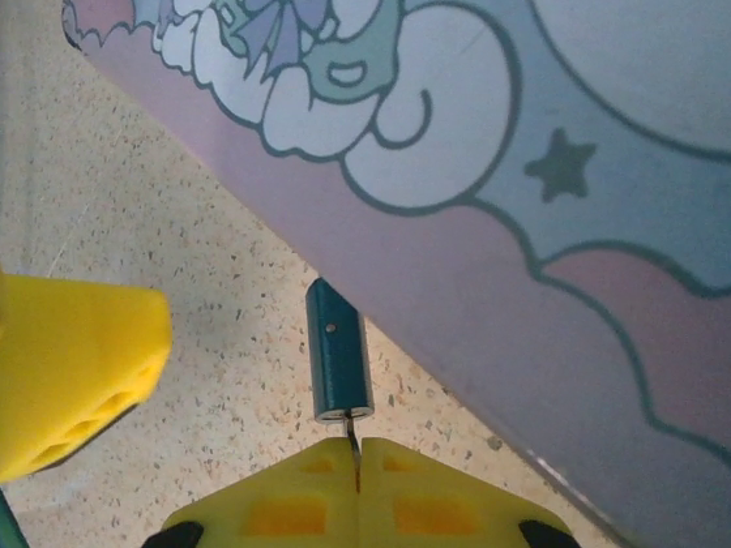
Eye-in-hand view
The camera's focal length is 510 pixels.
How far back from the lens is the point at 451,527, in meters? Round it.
0.07 meters
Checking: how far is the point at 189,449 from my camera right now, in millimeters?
199 millimeters
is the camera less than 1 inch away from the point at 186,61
No
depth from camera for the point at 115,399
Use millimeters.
133 millimeters
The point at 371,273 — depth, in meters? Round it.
0.05 meters
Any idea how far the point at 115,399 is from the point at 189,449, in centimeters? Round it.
8 centimeters
